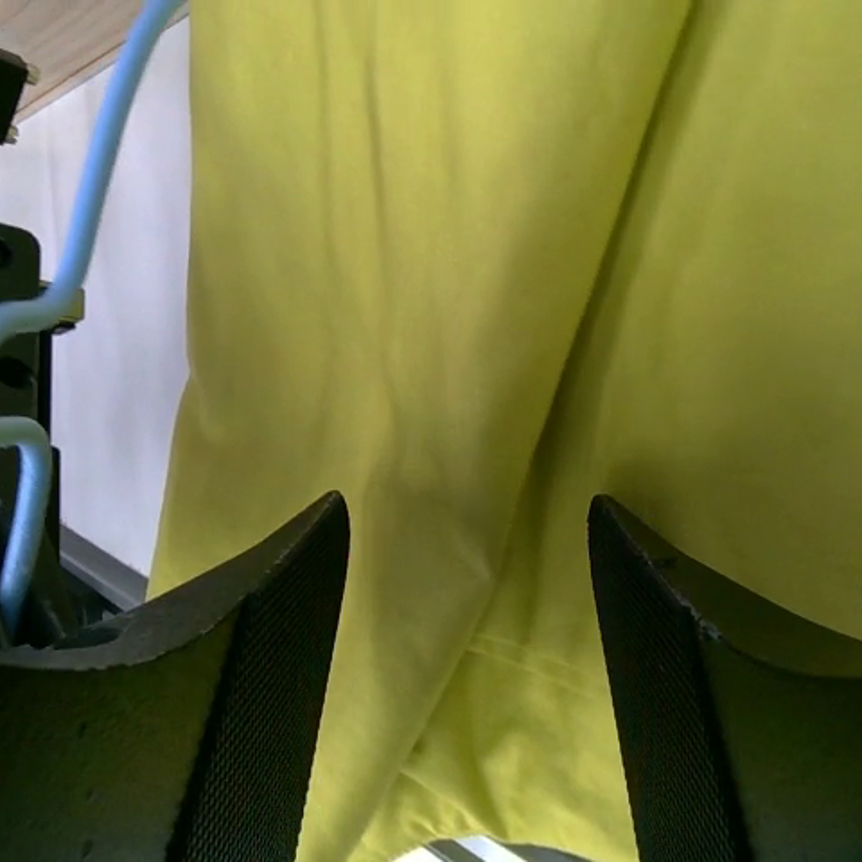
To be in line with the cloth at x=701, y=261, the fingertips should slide 43 millimeters right.
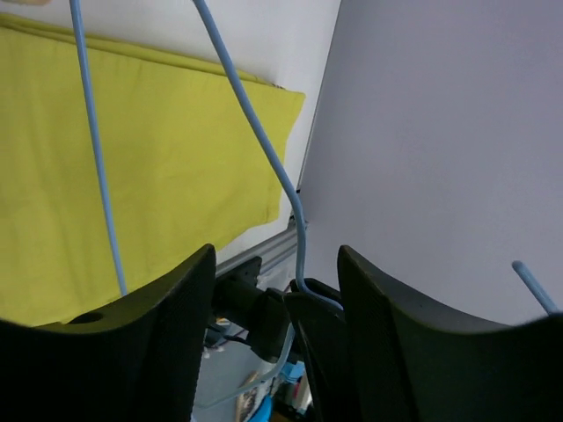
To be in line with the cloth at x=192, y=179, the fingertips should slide 87 millimeters left.
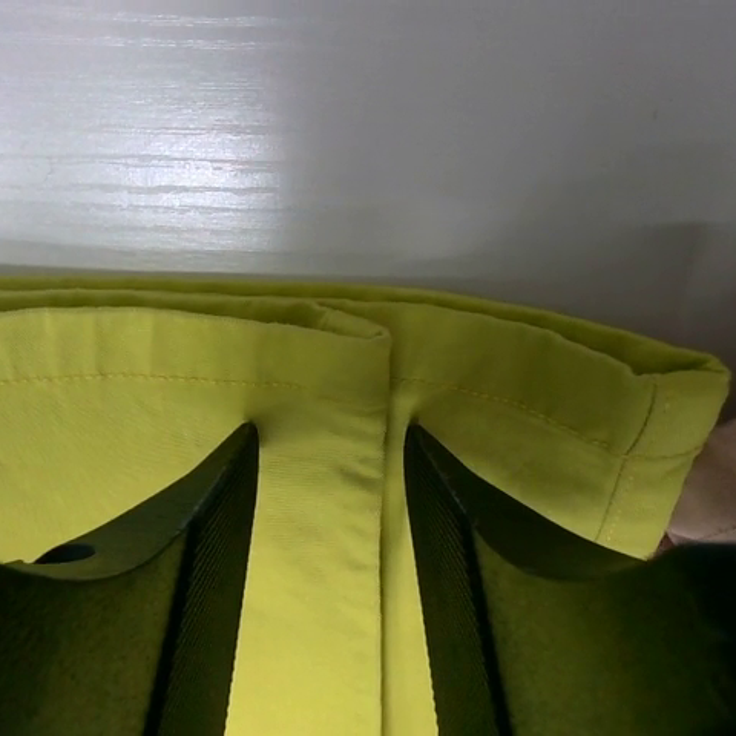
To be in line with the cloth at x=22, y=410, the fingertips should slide 76 millimeters left.
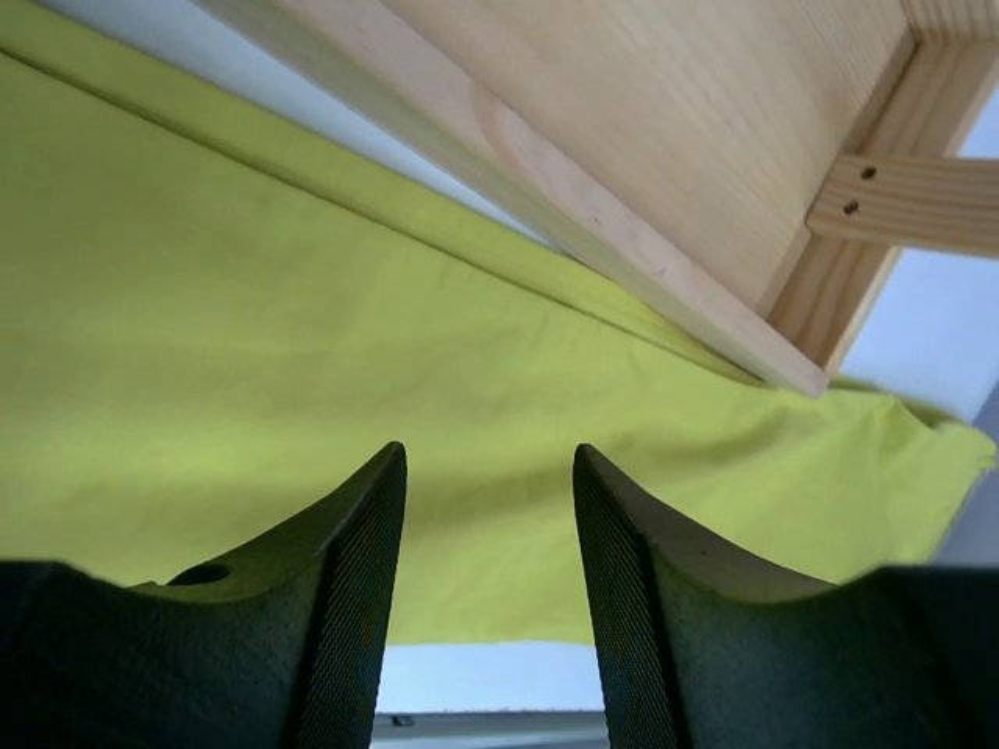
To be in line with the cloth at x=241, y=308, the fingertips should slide 83 millimeters left.
